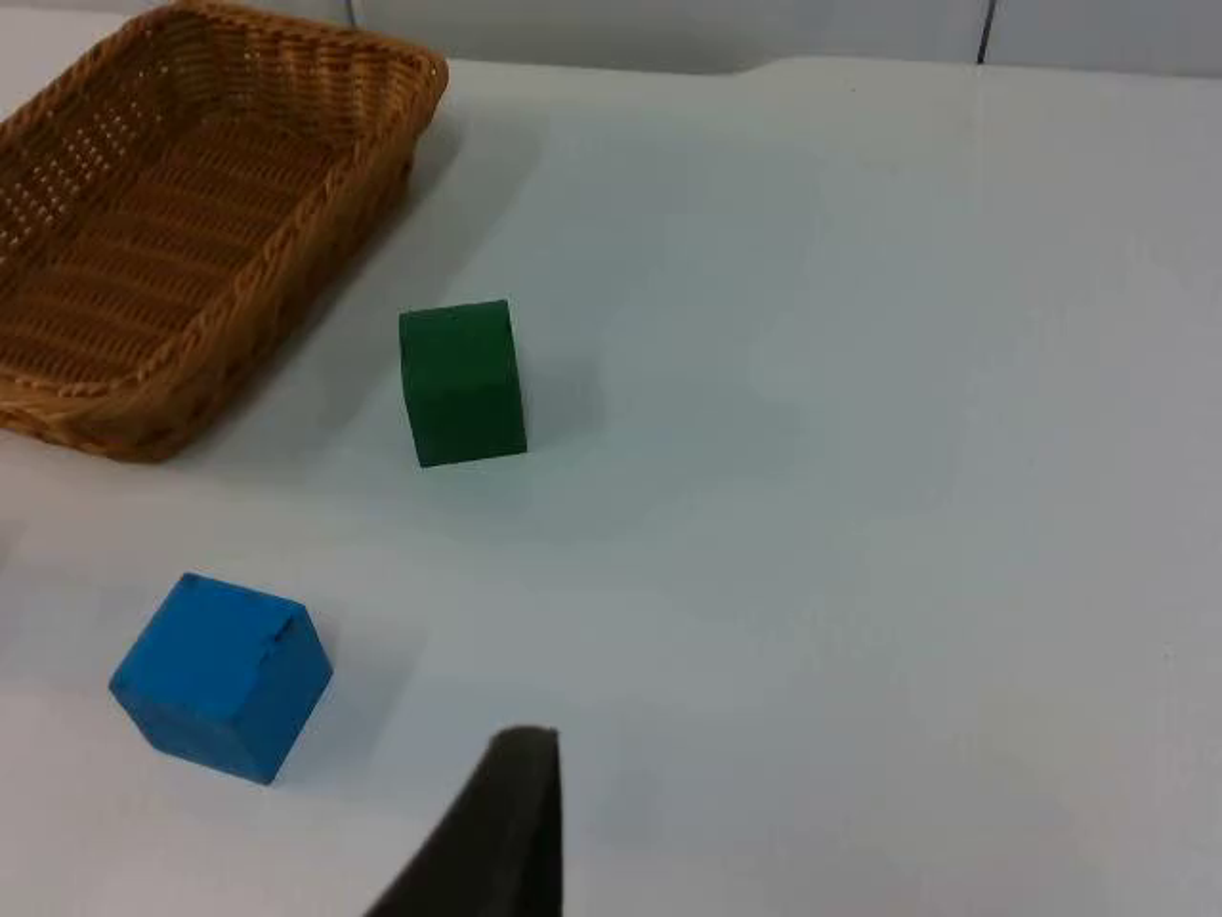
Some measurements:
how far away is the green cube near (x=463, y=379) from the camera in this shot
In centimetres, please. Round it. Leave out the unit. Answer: 48
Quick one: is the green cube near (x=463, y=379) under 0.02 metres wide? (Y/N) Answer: N
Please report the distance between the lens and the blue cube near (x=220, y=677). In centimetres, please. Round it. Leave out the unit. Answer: 39
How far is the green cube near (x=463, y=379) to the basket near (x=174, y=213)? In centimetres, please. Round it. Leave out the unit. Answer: 24
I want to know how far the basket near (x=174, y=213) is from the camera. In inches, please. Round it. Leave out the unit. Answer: 24
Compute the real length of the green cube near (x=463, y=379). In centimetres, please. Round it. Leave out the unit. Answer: 7
